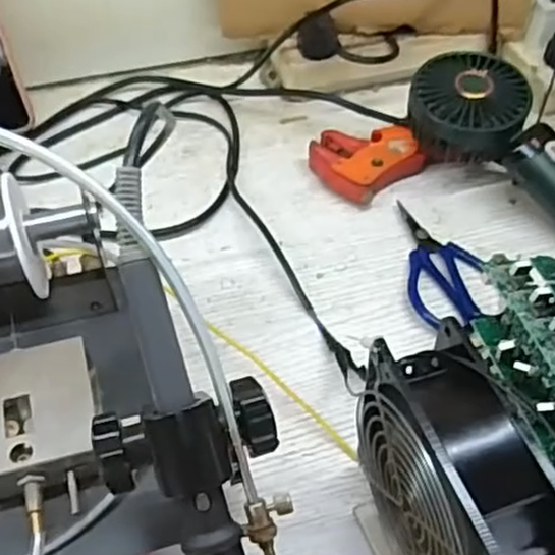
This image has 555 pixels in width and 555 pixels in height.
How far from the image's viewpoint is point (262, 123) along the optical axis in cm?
61.4

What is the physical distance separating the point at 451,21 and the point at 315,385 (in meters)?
0.36

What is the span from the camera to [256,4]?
1.999ft

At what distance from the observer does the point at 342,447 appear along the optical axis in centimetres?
39.6

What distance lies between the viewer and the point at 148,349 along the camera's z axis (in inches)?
9.38

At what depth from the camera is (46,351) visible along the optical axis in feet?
1.09

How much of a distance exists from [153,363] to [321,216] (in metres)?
0.32

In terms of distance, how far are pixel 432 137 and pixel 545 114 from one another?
15.6 centimetres

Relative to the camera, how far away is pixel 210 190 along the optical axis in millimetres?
553

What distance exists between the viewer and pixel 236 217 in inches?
20.81

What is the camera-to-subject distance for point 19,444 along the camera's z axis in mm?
304

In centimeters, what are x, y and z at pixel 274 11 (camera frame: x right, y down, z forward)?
(-0.2, -21.5, 61.2)

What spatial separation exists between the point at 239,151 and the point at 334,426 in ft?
0.89

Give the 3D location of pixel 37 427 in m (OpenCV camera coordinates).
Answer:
(-0.109, 0.069, 0.306)

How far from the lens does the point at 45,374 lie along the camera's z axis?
32.4cm

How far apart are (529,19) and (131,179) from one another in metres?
0.51

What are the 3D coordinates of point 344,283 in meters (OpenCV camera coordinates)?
(0.048, 0.007, 0.487)

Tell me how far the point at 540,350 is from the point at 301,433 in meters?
0.15
